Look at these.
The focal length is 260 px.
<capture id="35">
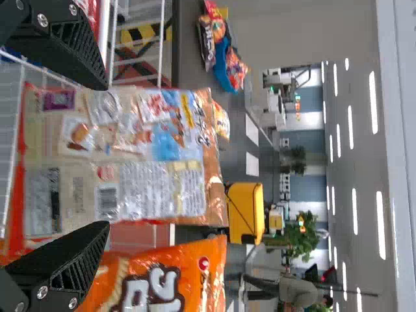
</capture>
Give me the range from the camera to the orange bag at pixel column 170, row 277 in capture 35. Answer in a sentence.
The orange bag at pixel column 170, row 277 in capture 35 sits 24.7 cm from the camera.
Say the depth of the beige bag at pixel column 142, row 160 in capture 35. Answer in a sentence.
The distance from the camera to the beige bag at pixel column 142, row 160 in capture 35 comes out to 25.6 cm.
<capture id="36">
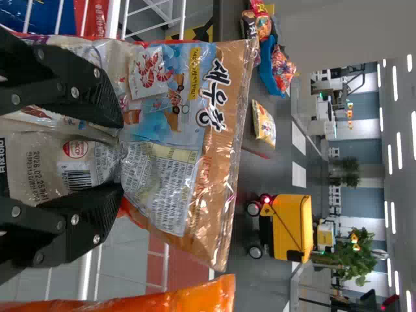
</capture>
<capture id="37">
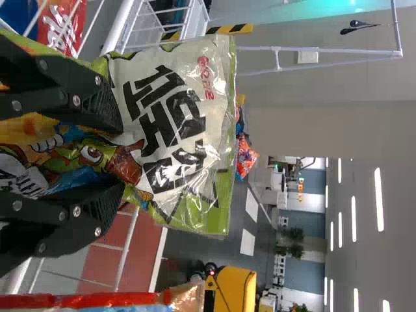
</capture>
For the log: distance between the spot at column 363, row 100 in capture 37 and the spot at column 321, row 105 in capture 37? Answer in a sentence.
The segment joining the spot at column 363, row 100 in capture 37 and the spot at column 321, row 105 in capture 37 has a length of 20.0 cm.
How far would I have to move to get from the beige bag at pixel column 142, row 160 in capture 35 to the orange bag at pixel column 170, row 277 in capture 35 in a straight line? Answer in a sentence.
The real-world distance between the beige bag at pixel column 142, row 160 in capture 35 and the orange bag at pixel column 170, row 277 in capture 35 is approximately 11.8 cm.
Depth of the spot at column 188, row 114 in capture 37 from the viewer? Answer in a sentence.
The spot at column 188, row 114 in capture 37 is at a depth of 17.7 cm.
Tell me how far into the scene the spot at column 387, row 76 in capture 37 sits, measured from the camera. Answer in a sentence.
From where the picture was taken, the spot at column 387, row 76 in capture 37 is about 132.2 cm away.
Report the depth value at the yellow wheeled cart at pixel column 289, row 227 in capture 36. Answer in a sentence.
The camera is separated from the yellow wheeled cart at pixel column 289, row 227 in capture 36 by 284.6 cm.
